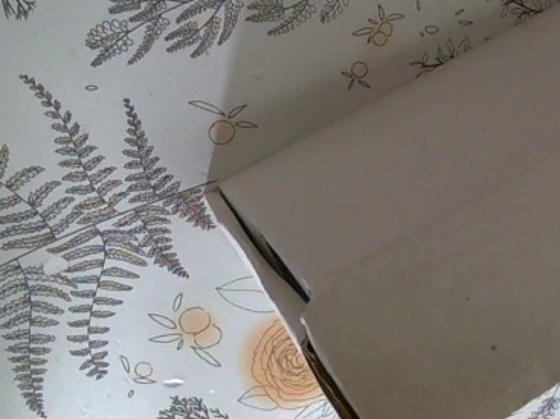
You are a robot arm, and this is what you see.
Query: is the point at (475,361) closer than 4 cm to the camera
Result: No.
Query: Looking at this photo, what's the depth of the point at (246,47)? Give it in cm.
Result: About 19.8 cm from the camera.
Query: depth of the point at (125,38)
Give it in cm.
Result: Roughly 19.0 cm.
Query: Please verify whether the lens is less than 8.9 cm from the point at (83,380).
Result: No.
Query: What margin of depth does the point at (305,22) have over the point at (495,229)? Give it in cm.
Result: 10.3 cm, approximately.
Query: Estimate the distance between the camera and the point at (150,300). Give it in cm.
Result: Roughly 21.0 cm.
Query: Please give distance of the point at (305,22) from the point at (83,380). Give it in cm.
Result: I'd say 14.2 cm.
